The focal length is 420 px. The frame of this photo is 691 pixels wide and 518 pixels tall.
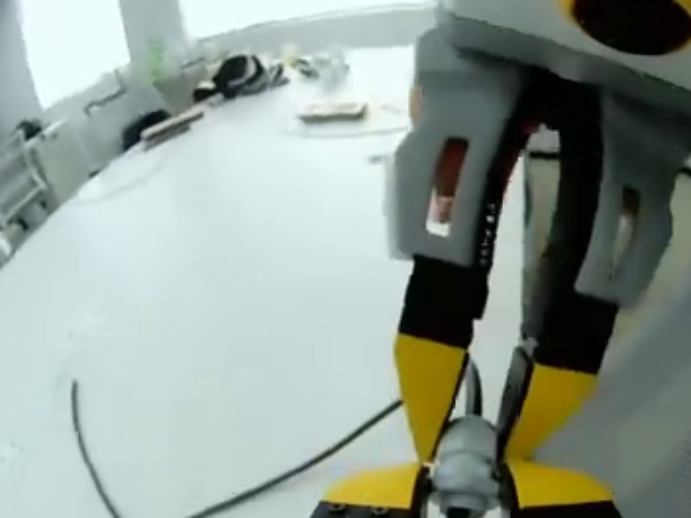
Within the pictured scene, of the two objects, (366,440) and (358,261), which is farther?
(358,261)

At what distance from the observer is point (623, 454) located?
0.622 ft

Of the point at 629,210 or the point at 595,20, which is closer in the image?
the point at 595,20

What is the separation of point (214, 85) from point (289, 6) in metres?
1.040

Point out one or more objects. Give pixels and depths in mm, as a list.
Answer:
- black lead (222,505): 306 mm
- gland (460,473): 103 mm

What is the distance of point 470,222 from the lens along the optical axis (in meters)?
0.104

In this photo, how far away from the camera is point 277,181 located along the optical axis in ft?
2.476

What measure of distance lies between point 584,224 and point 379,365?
317 millimetres

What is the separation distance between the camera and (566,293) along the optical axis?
3.96 inches

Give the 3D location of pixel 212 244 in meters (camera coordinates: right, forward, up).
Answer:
(-0.210, 0.630, 0.024)

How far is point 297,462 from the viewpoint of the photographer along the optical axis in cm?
33.0

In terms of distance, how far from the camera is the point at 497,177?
0.350ft

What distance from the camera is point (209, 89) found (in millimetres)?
1401

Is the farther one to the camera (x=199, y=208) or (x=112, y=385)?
(x=199, y=208)

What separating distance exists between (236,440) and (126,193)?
77.4 centimetres

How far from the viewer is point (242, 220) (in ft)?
2.185

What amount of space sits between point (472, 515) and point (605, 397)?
0.561 feet

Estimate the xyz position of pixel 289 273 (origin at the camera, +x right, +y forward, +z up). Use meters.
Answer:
(-0.073, 0.532, -0.018)
